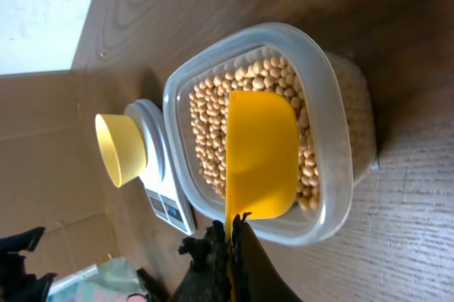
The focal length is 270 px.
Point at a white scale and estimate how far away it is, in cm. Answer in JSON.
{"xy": [168, 200], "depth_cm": 44.2}
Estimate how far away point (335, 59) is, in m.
0.156
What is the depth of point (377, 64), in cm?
15.6
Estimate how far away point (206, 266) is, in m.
0.071
